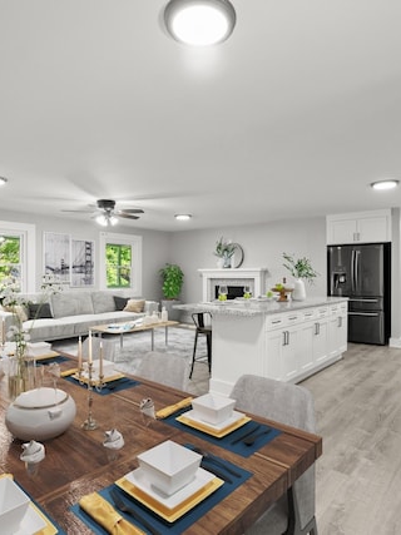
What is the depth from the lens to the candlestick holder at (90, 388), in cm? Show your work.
Edges: (86, 362), (90, 430)
Actual span across the line of sight ≈ 25.2 cm
Span in the image = sqrt((90 - 86)^2 + (430 - 362)^2) = 68 px
Focal length ≈ 370 px
Distance = focal length * actual span / span in the image = 370 * 25.2 / 68 = 137.1 cm
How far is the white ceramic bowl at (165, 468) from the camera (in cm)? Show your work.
Edges: (153, 490), (195, 451)
Actual span across the line of sight ≈ 15.2 cm
Span in the image = sqrt((195 - 153)^2 + (490 - 451)^2) = 57 px
Distance = focal length * actual span / span in the image = 370 * 15.2 / 57 = 98.7 cm
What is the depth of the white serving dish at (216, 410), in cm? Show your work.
Edges: (192, 408), (234, 408)
Actual span across the line of sight ≈ 15.9 cm
Span in the image = 234 - 192 = 42 px
Distance = focal length * actual span / span in the image = 370 * 15.9 / 42 = 140.1 cm
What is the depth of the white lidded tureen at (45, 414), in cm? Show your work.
Edges: (4, 413), (76, 413)
Actual span across the line of sight ≈ 24.5 cm
Span in the image = 76 - 4 = 72 px
Distance = focal length * actual span / span in the image = 370 * 24.5 / 72 = 125.9 cm
